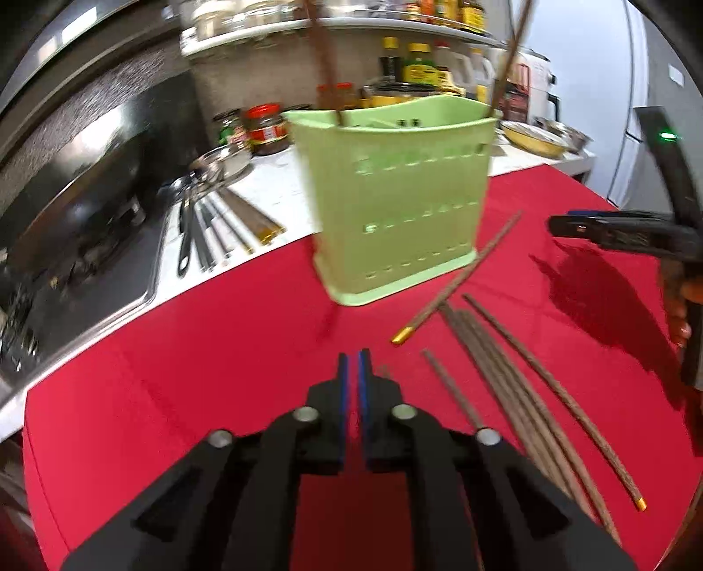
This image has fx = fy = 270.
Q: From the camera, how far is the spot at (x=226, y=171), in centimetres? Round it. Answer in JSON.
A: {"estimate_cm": 42}
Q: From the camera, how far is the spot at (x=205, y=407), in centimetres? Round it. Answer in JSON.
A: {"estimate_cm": 16}
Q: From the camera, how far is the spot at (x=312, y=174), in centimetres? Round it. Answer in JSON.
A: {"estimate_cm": 14}
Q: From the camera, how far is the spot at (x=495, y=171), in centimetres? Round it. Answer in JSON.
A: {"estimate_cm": 36}
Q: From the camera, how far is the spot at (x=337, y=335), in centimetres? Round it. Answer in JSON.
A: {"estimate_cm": 19}
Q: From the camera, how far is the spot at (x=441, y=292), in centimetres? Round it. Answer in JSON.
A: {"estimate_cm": 20}
